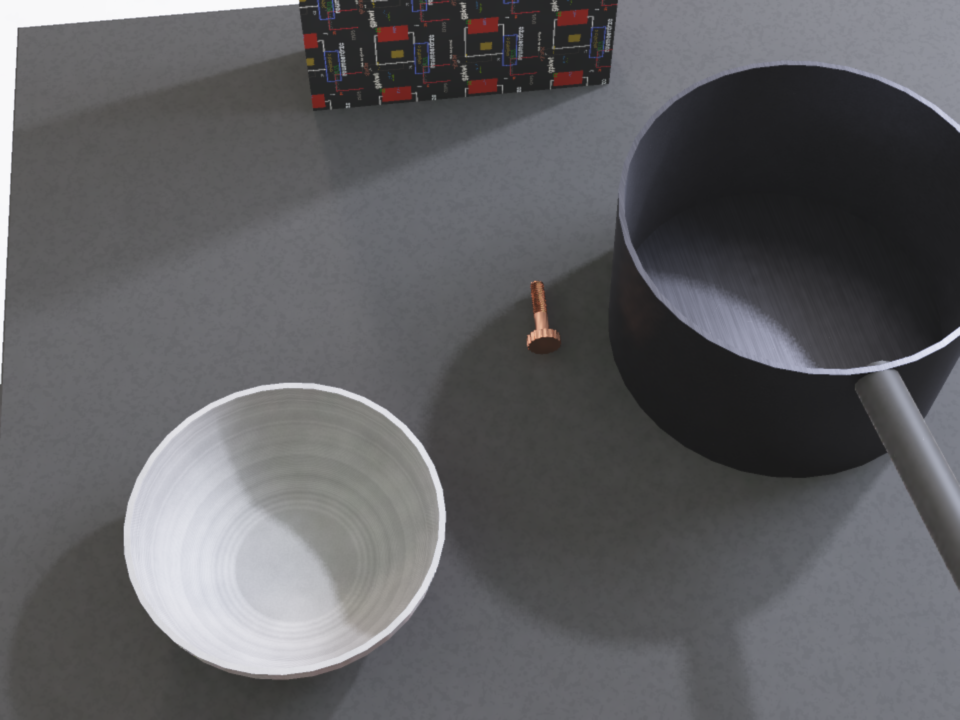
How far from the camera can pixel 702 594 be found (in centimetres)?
82.1

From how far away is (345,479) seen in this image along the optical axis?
84.1 cm

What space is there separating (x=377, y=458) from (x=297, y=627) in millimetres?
97

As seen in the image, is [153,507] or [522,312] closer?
[153,507]

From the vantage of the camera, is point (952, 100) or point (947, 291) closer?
point (947, 291)

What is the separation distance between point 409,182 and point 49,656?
35.1 cm

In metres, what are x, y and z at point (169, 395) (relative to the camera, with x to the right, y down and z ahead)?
(-0.174, 0.020, 0.882)

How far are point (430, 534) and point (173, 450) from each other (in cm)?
13.9

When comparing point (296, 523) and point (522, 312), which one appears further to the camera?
point (522, 312)

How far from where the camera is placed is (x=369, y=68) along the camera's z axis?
0.961 m

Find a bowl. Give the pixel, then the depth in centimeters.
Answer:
(285,530), 83.5 centimeters

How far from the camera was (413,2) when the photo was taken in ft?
3.011

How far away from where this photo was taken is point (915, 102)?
2.782 feet

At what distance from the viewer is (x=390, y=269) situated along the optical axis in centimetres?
92.7

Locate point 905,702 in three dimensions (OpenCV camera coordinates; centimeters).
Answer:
(21.4, 17.2, 79.1)

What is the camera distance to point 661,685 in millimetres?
795

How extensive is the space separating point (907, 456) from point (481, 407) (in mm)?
249

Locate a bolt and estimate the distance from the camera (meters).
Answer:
(542, 333), 0.882 meters

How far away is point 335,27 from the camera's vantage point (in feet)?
3.044
